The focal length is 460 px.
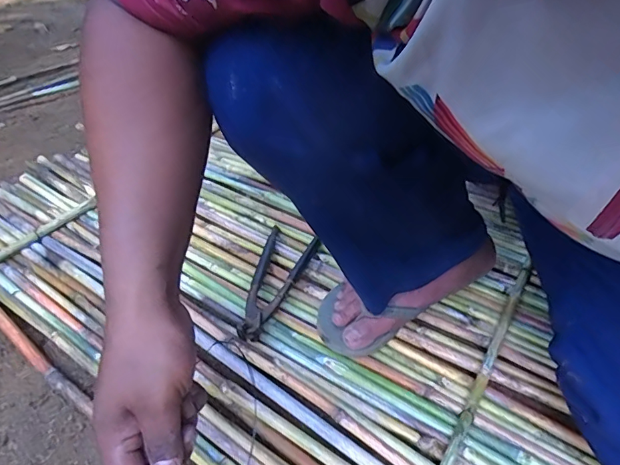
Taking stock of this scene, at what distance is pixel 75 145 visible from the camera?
1.113 meters

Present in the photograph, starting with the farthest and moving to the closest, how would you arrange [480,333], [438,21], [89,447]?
[480,333], [89,447], [438,21]

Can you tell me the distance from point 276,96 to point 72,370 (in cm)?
48.3

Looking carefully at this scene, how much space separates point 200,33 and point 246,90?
4.6 cm

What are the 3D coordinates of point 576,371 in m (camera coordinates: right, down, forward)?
(0.230, 0.120, 0.399)

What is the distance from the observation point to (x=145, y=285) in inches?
12.40

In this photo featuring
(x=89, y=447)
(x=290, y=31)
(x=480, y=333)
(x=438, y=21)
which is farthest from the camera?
(x=480, y=333)

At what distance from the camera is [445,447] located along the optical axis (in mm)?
476

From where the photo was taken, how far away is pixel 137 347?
29.8cm

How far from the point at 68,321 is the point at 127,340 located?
1.268 ft

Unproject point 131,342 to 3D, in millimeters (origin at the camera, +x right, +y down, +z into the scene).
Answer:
(-116, 71, 299)

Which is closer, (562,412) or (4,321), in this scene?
(562,412)

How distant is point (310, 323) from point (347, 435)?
16.5 cm

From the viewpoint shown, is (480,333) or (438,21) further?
(480,333)

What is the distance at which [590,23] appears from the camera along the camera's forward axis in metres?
0.166

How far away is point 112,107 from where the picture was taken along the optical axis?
12.47 inches

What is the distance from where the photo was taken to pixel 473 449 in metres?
0.477

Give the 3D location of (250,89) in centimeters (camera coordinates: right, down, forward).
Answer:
(-4.0, -9.6, 31.0)

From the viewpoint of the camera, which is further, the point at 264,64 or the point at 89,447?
the point at 89,447

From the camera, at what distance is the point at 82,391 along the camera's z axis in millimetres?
557

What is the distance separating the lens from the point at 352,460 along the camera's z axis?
0.472m

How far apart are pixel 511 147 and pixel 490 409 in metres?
0.391

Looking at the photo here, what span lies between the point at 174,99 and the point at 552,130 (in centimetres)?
23.9
